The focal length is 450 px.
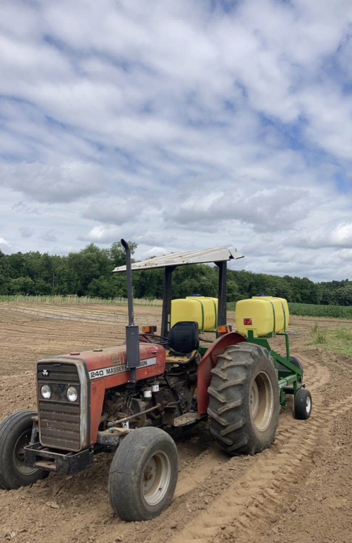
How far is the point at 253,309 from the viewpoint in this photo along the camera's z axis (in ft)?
21.9

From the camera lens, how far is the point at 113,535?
337 cm

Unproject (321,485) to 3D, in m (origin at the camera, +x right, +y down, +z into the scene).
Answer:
(1.36, 1.99, 4.21)

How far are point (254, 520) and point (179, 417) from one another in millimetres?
1527

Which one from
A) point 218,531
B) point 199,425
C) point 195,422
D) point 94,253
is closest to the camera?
point 218,531

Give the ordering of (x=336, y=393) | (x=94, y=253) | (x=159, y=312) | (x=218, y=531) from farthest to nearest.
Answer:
(x=94, y=253), (x=159, y=312), (x=336, y=393), (x=218, y=531)

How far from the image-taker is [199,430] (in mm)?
6004

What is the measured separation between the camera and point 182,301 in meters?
6.17

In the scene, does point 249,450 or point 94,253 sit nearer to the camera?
point 249,450

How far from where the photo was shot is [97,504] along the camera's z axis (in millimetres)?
3947

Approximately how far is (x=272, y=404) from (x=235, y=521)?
80.3 inches

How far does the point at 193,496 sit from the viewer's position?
3982mm

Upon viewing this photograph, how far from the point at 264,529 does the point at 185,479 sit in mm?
1092

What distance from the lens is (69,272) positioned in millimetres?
64312

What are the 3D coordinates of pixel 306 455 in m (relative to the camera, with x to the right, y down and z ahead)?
(1.44, 2.04, 5.00)

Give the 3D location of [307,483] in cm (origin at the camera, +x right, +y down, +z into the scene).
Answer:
(124, 200, 427)

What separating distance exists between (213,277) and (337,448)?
3701 millimetres

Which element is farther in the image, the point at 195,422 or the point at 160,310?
the point at 160,310

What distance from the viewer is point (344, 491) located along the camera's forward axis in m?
4.06

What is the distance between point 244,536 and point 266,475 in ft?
3.64

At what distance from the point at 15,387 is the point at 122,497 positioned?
5.71 meters

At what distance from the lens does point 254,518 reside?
11.9ft
